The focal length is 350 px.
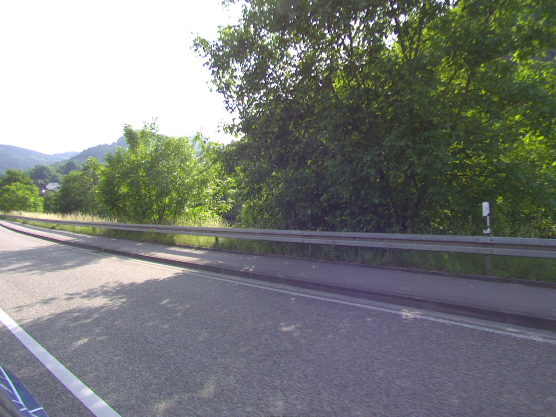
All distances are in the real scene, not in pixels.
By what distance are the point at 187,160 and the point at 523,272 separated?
16.6 m

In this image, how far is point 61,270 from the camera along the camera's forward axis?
954 centimetres

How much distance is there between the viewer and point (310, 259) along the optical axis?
28.1ft

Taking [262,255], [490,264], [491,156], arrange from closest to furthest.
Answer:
[490,264] < [491,156] < [262,255]

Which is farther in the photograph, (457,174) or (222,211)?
(222,211)

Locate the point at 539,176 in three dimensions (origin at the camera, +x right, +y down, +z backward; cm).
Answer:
(554, -66, -727)

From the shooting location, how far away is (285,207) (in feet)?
34.8

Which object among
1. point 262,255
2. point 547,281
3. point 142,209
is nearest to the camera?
point 547,281

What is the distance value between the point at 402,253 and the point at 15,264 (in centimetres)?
1151

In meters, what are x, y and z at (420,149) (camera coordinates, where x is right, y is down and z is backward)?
(3.13, -1.25, -7.57)

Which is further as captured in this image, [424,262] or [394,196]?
[394,196]

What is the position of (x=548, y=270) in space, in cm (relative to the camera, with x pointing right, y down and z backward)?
(442, 99, -561)

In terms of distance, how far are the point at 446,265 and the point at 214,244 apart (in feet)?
23.8

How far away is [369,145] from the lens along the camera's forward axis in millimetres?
8470

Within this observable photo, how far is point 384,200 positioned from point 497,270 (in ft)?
8.97

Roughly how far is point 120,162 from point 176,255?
7.40 m

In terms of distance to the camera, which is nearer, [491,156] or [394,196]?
[491,156]

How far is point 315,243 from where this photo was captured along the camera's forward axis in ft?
28.2

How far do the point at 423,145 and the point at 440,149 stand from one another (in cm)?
45

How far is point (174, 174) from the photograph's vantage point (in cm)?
1655

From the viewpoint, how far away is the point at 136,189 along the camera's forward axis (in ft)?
56.7

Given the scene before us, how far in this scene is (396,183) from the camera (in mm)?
8640

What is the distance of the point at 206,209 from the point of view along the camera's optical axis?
17.9m
